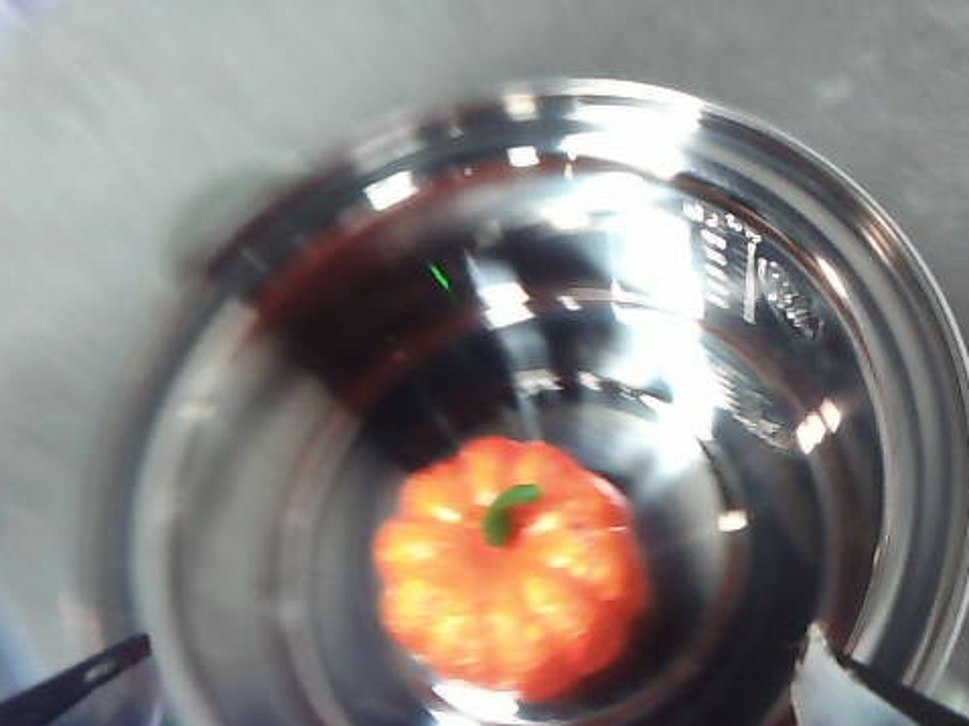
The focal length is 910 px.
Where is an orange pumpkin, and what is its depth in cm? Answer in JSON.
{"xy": [509, 566], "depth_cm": 28.0}
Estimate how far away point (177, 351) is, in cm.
27.8
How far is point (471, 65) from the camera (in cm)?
47.1
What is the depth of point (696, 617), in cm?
31.7
